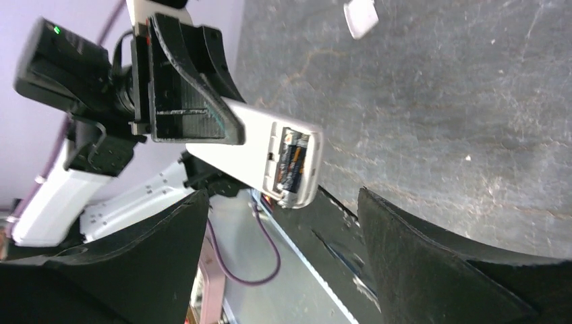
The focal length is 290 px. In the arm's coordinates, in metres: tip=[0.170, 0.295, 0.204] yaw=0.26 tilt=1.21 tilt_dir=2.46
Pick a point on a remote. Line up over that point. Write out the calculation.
Remote: pixel (250, 135)
Spot straight below the gripper: (469, 177)
Gap right in the image ≈ -0.054 m
Gap up in the image ≈ 0.034 m
Image right, in the arm's axes = (cos(yaw), sin(yaw)) = (cos(0.26), sin(0.26)) = (0.966, 0.257)
Image up, in the arm's axes = (-sin(yaw), cos(yaw)) = (-0.257, 0.966)
Move = gap right * image right + gap up * image up = -0.054 * (0.966, 0.257) + 0.034 * (-0.257, 0.966) = (-0.061, 0.019) m
New position = tip + move = (0.170, 0.295) + (-0.061, 0.019) = (0.109, 0.314) m
Length of the move = sqrt((-0.061)^2 + 0.019^2) = 0.064 m
Lined up already (within 0.02 m)? 0.064 >= 0.02, so no
